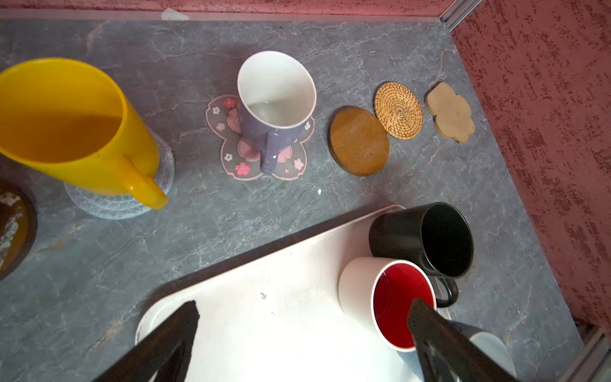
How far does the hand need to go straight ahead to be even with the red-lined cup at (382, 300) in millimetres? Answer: 138 millimetres
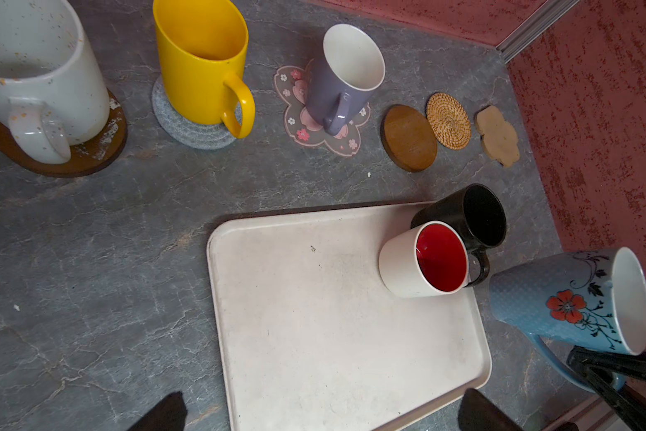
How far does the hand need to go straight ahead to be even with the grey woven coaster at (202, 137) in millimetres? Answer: 290 millimetres
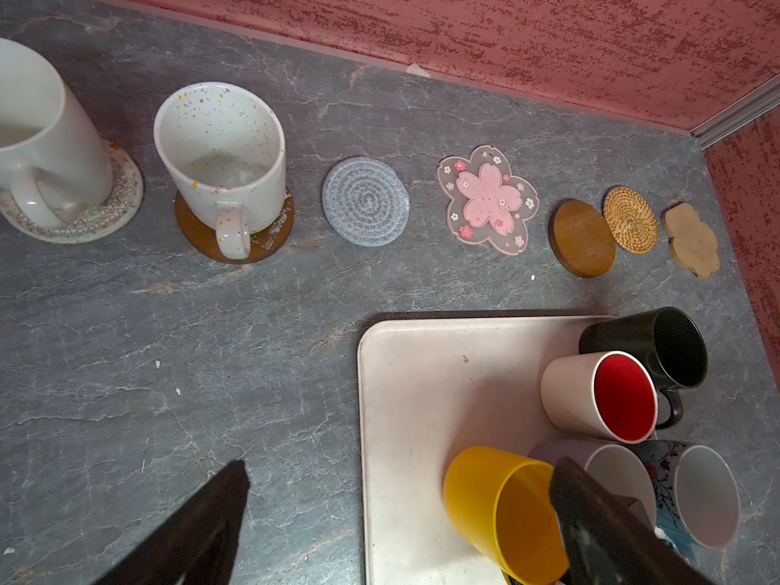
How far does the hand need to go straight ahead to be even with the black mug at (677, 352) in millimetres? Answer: 249 millimetres
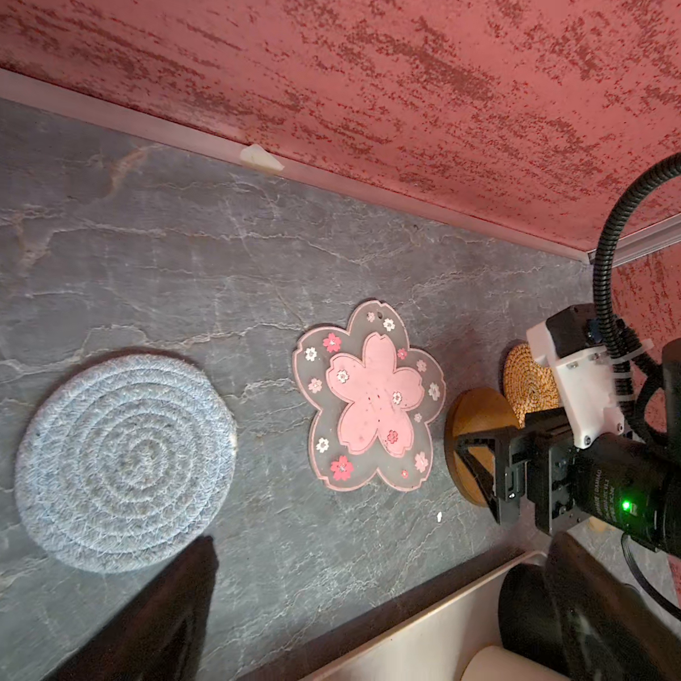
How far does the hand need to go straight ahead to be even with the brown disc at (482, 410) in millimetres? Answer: 251 millimetres
